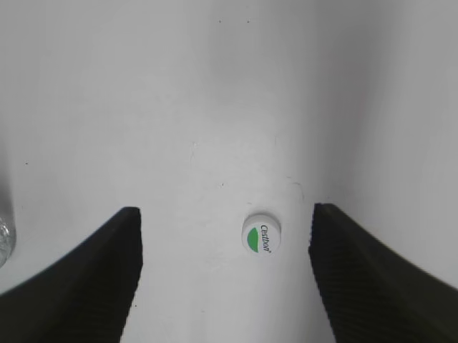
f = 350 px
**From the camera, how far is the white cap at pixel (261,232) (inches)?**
11.0 inches.

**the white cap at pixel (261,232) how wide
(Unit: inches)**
1.2 inches.

